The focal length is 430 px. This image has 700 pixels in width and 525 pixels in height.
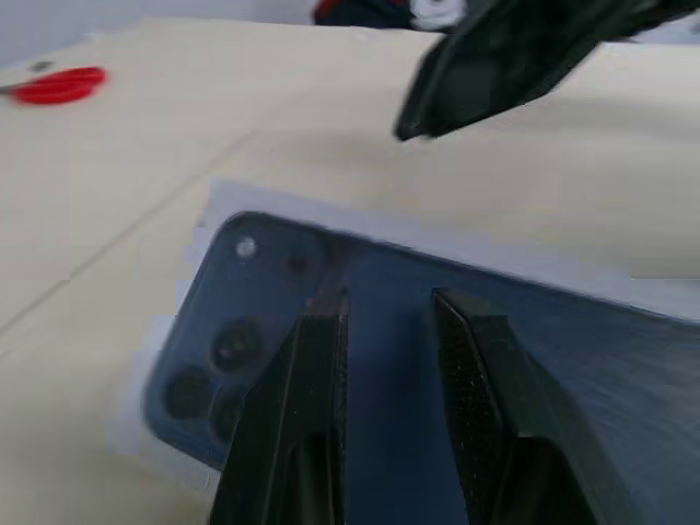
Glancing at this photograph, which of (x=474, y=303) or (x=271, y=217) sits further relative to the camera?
(x=271, y=217)

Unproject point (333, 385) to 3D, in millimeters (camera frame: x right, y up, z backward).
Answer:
(-3, -18, -65)

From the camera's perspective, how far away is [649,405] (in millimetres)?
94

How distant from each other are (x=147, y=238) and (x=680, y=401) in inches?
9.98

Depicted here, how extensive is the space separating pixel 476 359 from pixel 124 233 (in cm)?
24.6

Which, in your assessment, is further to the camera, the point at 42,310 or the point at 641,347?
the point at 42,310

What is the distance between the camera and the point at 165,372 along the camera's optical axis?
12.9cm

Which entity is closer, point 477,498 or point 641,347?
point 477,498

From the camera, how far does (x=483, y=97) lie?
124 mm

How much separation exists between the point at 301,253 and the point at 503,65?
0.259ft

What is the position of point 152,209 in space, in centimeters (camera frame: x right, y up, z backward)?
(-12.7, 3.5, -27.6)

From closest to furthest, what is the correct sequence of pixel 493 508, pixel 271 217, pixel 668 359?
pixel 493 508 → pixel 668 359 → pixel 271 217

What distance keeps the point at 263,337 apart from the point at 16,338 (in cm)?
15.0

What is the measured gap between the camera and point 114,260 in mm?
238

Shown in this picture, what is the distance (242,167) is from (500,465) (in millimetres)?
287

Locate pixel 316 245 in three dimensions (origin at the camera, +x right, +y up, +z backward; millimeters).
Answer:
(-10, 5, -126)

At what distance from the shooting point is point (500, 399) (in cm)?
6.2

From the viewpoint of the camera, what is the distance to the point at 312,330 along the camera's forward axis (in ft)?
0.247

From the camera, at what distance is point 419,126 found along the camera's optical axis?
0.128 m

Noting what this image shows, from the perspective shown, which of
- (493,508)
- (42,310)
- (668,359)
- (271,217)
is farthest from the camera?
(42,310)

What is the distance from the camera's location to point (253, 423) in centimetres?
6.2

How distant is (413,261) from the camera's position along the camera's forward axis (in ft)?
0.390

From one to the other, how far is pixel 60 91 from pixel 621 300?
20.48 inches
